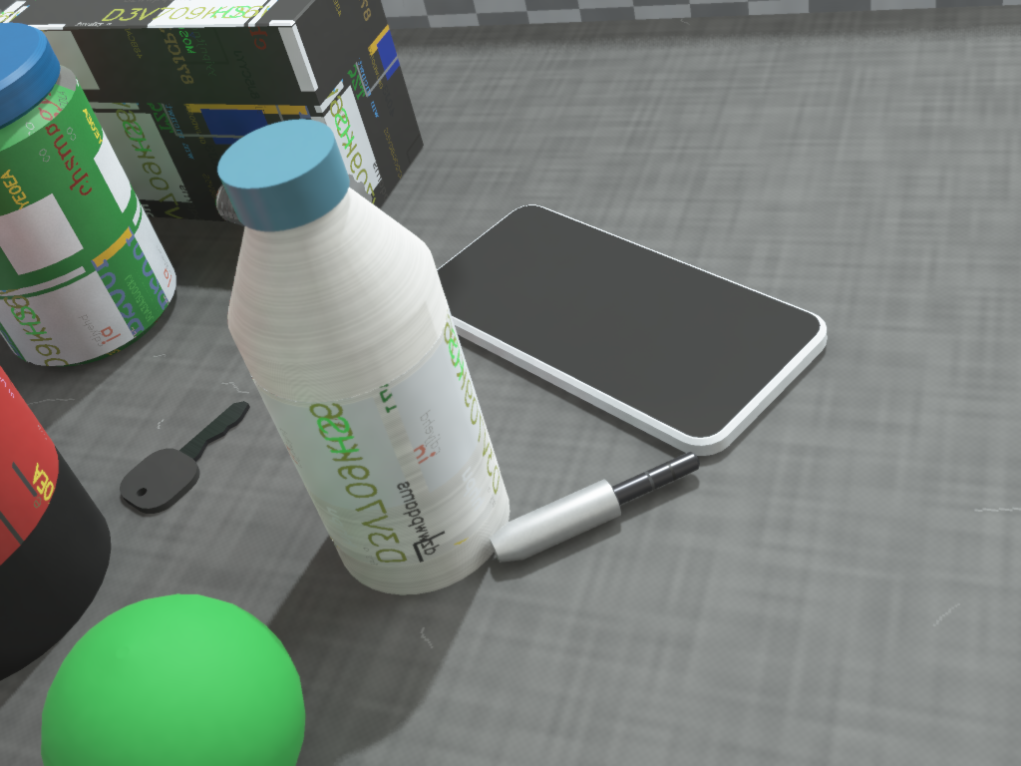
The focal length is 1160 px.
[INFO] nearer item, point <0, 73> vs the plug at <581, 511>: The plug at <581, 511>.
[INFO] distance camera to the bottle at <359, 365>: 30.0cm.
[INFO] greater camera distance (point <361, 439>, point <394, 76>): Point <394, 76>.
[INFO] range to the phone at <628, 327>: 42.1cm.
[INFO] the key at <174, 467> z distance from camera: 42.5cm.
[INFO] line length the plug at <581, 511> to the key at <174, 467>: 15.9cm.
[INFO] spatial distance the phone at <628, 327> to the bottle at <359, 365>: 14.7cm.
